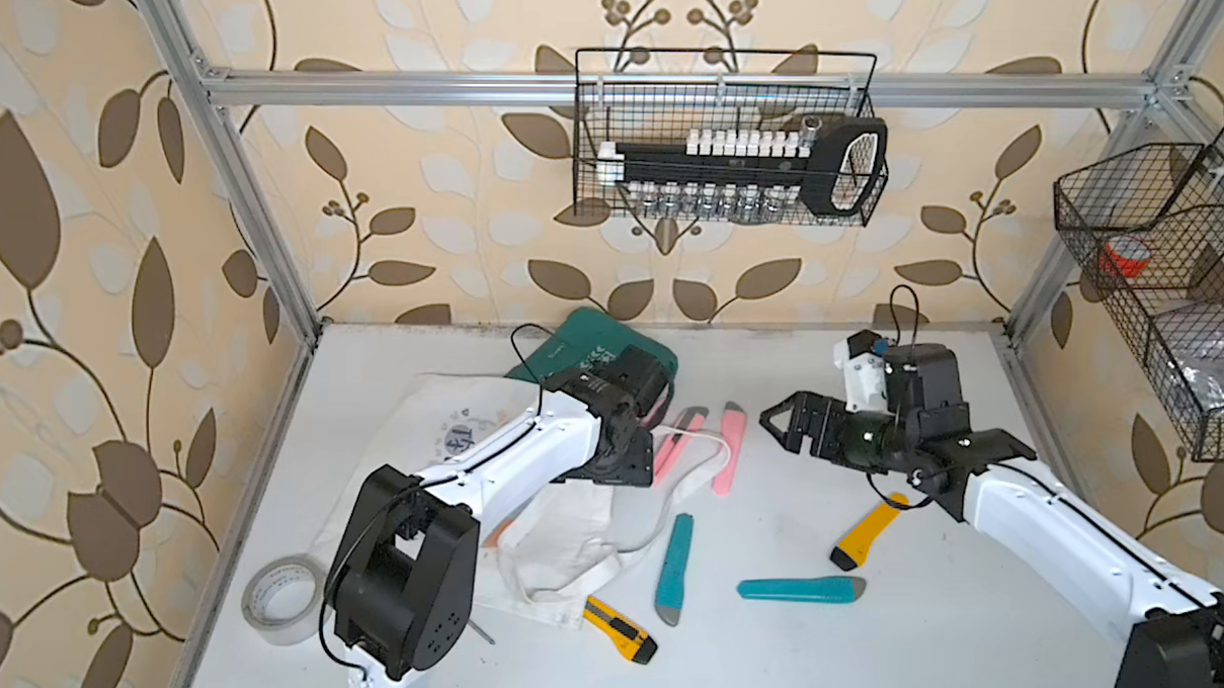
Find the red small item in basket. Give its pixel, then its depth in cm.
(1122, 254), 89.3 cm
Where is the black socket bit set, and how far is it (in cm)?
(836, 165), 85.1 cm
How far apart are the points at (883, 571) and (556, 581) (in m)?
0.42
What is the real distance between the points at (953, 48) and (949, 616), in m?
0.70
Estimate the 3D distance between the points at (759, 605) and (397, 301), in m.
0.76
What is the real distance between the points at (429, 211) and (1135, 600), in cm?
95.4
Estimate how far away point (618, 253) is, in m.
1.15
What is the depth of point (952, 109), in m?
0.96
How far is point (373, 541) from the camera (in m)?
0.53
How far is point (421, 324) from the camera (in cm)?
124.8
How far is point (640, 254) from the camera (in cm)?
114.7
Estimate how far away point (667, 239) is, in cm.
113.2
